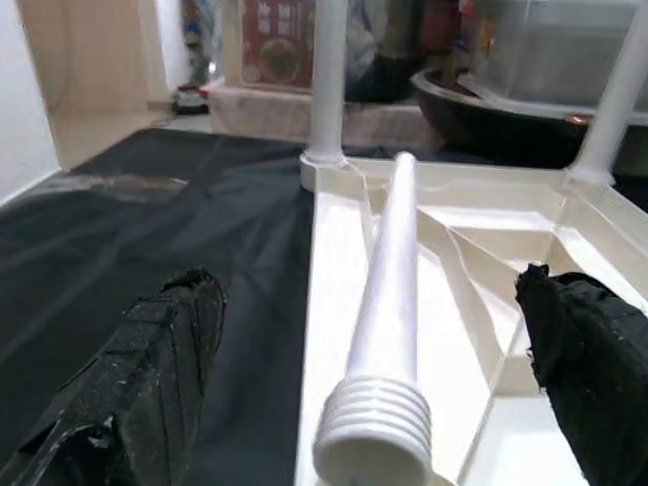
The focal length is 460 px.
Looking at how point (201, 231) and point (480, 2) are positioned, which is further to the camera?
point (480, 2)

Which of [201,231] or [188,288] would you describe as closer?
[188,288]

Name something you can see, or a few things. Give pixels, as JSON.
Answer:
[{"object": "loose white table leg", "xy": [385, 299]}]

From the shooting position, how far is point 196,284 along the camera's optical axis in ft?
0.305

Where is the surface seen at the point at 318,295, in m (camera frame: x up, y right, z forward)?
(-0.037, -0.004, 0.331)

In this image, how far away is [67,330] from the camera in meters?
0.336

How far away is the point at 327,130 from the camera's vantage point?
542 mm

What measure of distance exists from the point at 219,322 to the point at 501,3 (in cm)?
69.5

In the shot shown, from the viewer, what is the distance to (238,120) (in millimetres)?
1028

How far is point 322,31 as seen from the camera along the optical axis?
0.495 m

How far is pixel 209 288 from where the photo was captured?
9.6 cm

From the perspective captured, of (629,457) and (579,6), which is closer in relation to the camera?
(629,457)

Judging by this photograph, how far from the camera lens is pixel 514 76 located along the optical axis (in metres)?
0.618

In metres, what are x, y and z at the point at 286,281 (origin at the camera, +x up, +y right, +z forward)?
(-0.033, -0.033, 0.402)

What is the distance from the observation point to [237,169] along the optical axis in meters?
0.613

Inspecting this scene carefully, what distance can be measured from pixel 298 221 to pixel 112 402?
440mm
